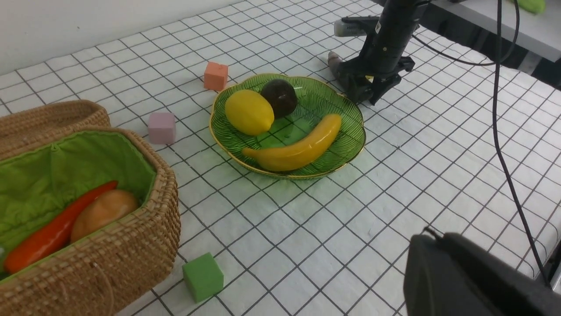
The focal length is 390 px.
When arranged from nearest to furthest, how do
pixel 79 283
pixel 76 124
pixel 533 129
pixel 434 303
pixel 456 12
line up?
pixel 434 303 < pixel 79 283 < pixel 76 124 < pixel 533 129 < pixel 456 12

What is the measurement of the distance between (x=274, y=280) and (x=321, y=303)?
0.208 feet

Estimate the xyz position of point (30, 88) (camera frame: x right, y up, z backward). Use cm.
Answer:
(-44.5, 13.1, -70.0)

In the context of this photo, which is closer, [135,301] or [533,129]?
[135,301]

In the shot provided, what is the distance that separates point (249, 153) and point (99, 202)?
0.732 feet

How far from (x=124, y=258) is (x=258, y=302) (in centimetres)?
16.7

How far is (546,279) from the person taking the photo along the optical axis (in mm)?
524

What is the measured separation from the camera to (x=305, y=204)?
581 millimetres

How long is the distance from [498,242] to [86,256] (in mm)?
532

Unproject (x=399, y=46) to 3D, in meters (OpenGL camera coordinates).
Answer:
(0.189, 0.191, -0.649)

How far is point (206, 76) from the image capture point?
71.5cm

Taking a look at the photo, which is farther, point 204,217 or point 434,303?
point 204,217

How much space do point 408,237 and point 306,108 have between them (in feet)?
0.945

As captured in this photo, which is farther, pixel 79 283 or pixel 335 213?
pixel 335 213

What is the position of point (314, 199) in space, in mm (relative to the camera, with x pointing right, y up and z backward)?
(46, -54, -590)

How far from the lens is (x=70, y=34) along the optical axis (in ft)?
2.489

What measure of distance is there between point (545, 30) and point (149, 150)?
1.196m

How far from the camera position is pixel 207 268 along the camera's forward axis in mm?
453

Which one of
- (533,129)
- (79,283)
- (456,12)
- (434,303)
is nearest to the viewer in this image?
(434,303)

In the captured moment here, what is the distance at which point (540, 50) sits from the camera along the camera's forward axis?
1.094 metres

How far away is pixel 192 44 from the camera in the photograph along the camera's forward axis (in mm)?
861

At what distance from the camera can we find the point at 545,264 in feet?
1.803

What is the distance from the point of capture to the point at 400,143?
0.703 metres
